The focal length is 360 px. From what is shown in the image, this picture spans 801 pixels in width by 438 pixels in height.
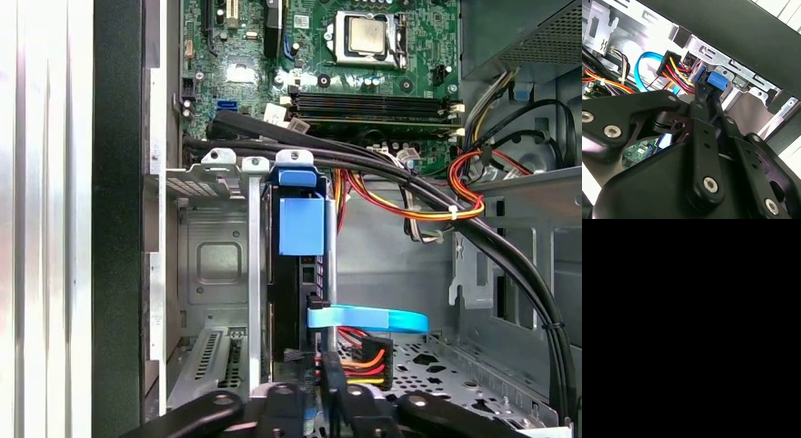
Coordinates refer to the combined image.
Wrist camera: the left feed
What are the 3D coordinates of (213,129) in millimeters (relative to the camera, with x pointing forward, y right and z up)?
(268, -58, 70)

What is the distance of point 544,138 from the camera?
13.51 inches

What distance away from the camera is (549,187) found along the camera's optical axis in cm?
22.8

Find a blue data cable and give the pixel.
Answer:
(367, 320)

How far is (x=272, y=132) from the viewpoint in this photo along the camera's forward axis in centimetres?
23.7

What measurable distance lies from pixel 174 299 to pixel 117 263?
156 mm

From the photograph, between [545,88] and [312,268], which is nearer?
[312,268]

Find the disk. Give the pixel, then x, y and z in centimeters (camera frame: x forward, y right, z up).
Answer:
[293,273], at (16.9, 0.1, -2.3)

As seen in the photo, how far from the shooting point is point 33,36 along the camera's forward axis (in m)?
0.301

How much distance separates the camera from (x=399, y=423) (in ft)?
0.335

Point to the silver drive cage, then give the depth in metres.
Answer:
(218, 265), 0.313 metres

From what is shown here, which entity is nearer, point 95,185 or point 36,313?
point 95,185

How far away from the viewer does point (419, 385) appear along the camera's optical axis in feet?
0.785

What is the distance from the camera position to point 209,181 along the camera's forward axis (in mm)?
200

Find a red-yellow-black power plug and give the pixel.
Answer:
(364, 355)

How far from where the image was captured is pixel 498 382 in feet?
0.747

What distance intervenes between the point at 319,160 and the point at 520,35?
0.183 metres

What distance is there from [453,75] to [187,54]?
23.7 centimetres

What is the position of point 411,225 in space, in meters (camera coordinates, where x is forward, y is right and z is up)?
(0.273, 0.091, -0.002)

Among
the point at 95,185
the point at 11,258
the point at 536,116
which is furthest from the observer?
the point at 536,116

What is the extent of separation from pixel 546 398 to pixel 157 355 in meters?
0.230
